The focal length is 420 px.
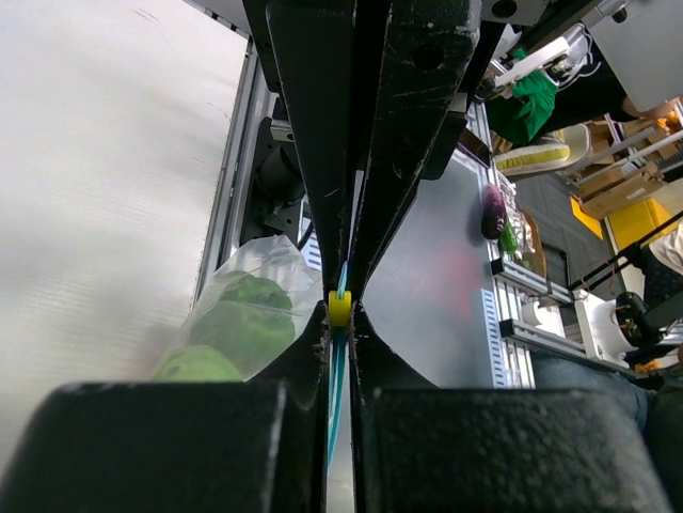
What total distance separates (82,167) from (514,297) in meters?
0.73

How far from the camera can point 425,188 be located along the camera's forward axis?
0.76m

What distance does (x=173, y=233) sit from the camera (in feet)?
1.43

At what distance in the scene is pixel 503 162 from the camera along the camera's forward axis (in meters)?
1.61

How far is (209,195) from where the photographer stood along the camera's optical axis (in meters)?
0.48

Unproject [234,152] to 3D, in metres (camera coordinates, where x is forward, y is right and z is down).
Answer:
(0.521, -0.139, -0.134)

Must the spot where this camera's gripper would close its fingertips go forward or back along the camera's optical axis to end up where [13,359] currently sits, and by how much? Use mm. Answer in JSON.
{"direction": "forward", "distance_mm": 168}

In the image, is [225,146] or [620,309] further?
[620,309]

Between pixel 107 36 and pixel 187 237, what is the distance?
0.26 m

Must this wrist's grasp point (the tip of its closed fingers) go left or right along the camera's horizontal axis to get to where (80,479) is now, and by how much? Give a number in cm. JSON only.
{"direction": "left", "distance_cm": 1.7}

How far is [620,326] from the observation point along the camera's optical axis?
856mm

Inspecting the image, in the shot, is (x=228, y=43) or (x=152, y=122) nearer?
(x=152, y=122)

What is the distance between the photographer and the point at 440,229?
2.417 feet

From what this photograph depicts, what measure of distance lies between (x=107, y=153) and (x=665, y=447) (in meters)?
1.08

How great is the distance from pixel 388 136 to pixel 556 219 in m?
3.80

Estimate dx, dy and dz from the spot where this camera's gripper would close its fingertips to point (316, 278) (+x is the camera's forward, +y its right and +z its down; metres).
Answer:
(0.342, -0.032, 0.004)

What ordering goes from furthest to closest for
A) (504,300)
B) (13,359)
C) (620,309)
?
(620,309), (504,300), (13,359)

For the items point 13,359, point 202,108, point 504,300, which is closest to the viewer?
point 13,359

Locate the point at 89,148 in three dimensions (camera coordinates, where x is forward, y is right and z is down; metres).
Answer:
(0.414, -0.257, -0.112)

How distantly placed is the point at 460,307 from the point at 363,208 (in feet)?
1.96

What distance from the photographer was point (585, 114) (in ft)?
4.38

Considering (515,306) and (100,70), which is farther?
(515,306)

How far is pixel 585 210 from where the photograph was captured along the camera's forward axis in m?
3.99

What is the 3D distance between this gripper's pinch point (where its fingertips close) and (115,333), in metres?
0.30

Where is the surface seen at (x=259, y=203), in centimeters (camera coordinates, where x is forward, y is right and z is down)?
(50.7, -10.4, -6.8)

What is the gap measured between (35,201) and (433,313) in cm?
51.2

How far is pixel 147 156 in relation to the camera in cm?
45.0
